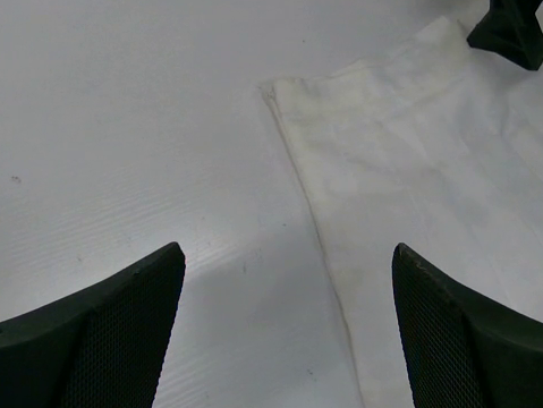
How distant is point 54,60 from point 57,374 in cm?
37.2

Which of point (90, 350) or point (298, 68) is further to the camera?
point (298, 68)

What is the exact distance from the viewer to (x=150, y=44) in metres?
0.399

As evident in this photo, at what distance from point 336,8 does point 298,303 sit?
28.3 centimetres

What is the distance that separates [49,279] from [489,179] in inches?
15.41

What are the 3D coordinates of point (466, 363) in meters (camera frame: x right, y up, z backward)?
(0.036, -0.029, -0.079)

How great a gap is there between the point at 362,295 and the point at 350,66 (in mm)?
213

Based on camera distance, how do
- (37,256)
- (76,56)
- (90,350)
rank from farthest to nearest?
(76,56) > (37,256) > (90,350)

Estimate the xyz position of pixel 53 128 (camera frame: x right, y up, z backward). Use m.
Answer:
(-0.178, 0.062, -0.375)

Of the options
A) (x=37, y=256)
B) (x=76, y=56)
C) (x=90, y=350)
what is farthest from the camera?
(x=76, y=56)

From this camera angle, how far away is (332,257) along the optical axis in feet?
1.254

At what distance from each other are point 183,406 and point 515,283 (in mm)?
309

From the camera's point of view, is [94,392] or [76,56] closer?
[94,392]

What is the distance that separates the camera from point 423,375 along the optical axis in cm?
10.9

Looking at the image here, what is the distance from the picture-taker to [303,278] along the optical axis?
0.378m

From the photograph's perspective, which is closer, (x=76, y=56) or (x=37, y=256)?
(x=37, y=256)

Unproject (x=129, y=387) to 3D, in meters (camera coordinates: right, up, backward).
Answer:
(-0.033, -0.043, -0.107)

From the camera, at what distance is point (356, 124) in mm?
406

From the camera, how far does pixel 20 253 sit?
0.355m

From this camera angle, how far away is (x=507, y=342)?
6.7cm

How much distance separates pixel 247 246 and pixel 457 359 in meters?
0.299

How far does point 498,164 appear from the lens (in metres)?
0.415

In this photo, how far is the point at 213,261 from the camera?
372mm
